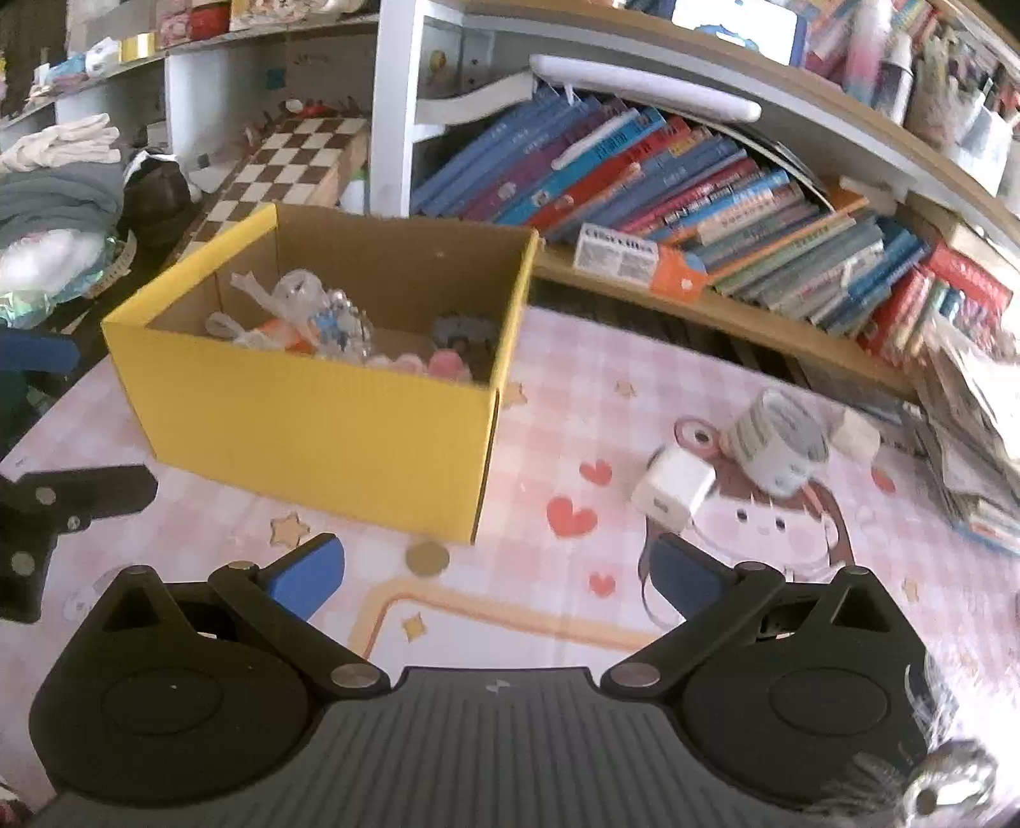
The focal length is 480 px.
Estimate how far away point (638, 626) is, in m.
0.25
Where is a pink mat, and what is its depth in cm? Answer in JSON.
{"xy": [573, 605], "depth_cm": 25.6}
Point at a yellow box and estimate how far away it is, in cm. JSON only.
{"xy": [319, 421], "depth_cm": 22.3}
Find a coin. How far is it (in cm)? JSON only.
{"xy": [426, 560], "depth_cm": 26.6}
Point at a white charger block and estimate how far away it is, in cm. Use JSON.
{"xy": [673, 488], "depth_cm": 29.6}
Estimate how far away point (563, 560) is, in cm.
27.8
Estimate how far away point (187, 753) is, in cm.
3.4
